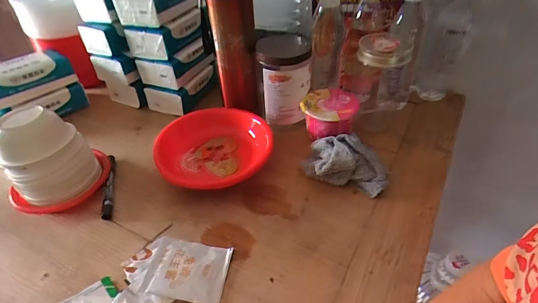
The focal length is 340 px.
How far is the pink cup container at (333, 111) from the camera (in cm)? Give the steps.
Opposite edges: (299, 106), (359, 106)
Real size across the view: about 10.6 cm
Size in the image = 359 - 299 = 60 px
Distance = focal length * real size / size in the image = 340 * 10.6 / 60 = 60.1 cm
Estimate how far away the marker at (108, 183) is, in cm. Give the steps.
Opposite edges: (113, 155), (106, 220)
Real size across the view: about 10.5 cm
Size in the image = sqrt((113 - 106)^2 + (220 - 155)^2) = 65 px
Distance = focal length * real size / size in the image = 340 * 10.5 / 65 = 54.9 cm
